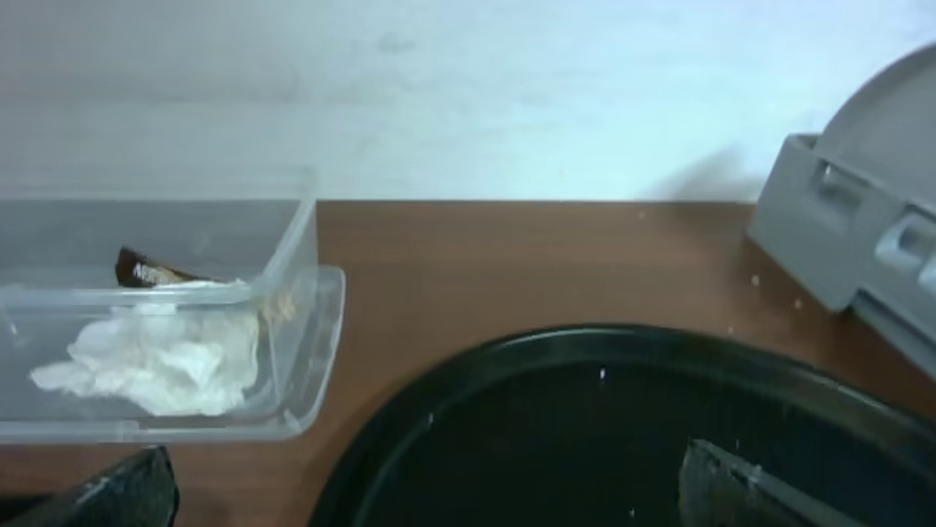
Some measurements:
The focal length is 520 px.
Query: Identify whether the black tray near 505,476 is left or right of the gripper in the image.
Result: Right.
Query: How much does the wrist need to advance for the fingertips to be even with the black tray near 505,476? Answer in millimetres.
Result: 140 millimetres.
